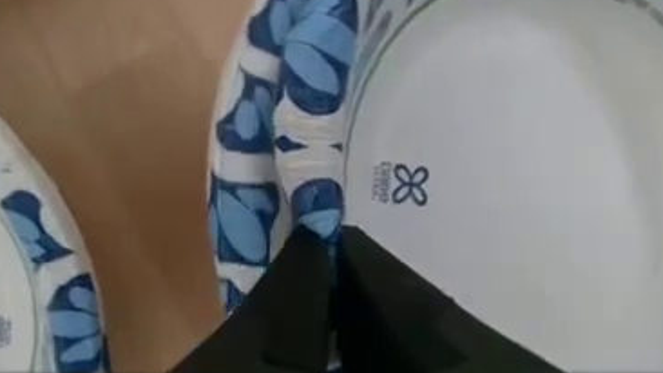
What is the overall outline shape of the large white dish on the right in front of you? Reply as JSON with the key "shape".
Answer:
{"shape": "round"}
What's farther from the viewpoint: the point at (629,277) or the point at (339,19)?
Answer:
The point at (629,277)
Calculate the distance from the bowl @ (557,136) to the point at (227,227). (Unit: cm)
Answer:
Roughly 11.9 centimeters
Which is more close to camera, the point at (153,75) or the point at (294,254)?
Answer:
The point at (294,254)
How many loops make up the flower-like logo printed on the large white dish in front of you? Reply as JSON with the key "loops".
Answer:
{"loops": 4}
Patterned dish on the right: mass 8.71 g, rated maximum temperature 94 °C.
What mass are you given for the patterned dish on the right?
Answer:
8.71 g
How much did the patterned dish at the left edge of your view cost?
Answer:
I can't tell its price from the photo.
